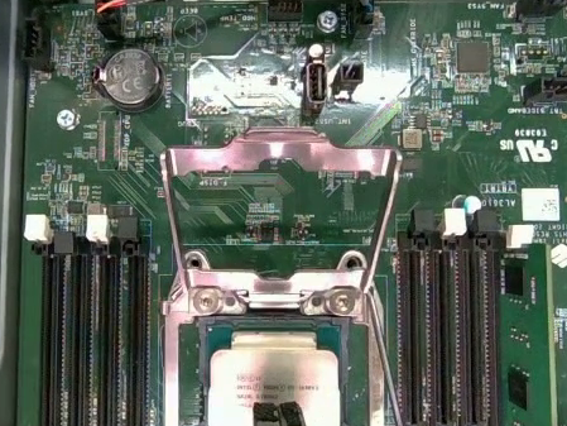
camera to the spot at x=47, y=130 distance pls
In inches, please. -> 6.9 in.
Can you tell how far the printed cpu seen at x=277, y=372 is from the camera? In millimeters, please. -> 167 mm.
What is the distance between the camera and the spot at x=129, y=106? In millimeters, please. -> Its depth is about 173 mm.
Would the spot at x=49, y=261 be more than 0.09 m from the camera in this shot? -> yes
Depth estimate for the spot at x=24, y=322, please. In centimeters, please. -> The camera is 16.8 cm from the spot at x=24, y=322.
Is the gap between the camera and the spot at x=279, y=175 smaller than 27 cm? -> yes
